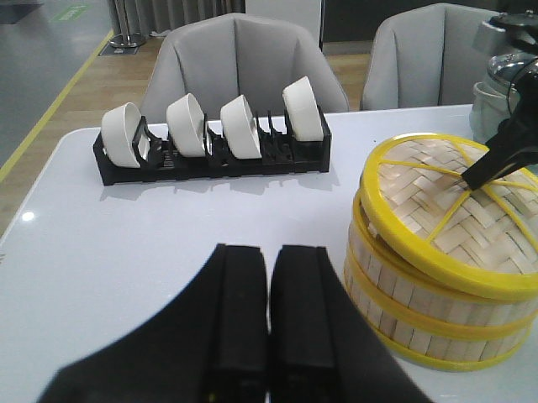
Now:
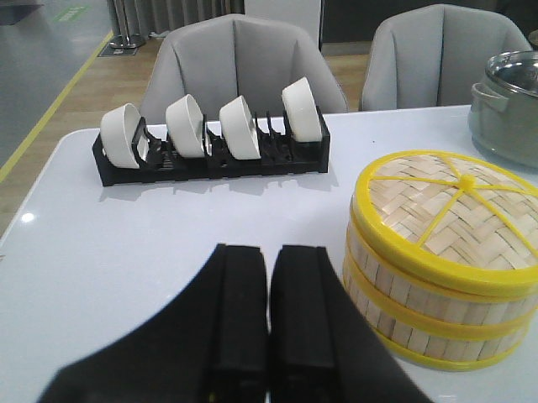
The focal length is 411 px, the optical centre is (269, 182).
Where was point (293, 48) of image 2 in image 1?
[294, 47]
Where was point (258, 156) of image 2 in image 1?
[259, 155]
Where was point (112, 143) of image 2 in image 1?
[112, 142]
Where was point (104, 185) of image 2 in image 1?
[105, 184]
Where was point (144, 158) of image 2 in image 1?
[144, 157]
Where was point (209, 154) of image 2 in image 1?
[210, 153]
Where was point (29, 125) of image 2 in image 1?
[29, 124]
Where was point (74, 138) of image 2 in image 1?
[74, 137]
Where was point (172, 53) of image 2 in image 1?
[173, 52]
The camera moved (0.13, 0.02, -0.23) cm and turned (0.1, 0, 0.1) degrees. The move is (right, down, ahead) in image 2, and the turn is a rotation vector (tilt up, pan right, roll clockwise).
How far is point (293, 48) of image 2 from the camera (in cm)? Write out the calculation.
In image 1: (294, 47)
Lens distortion: small
With the camera's turn undone = (294, 47) rotated by (-0.1, 0, -0.1) degrees = (294, 48)
Disparity in x = 294 - 293 = 1 px, too small to triangulate
Estimated depth: about 97.4 cm
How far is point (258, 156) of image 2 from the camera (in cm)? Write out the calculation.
In image 1: (259, 155)
Lens distortion: small
With the camera's turn undone = (259, 155) rotated by (-0.1, 0, -0.1) degrees = (259, 156)
Disparity in x = 259 - 258 = 1 px, too small to triangulate
Estimated depth: about 71.8 cm
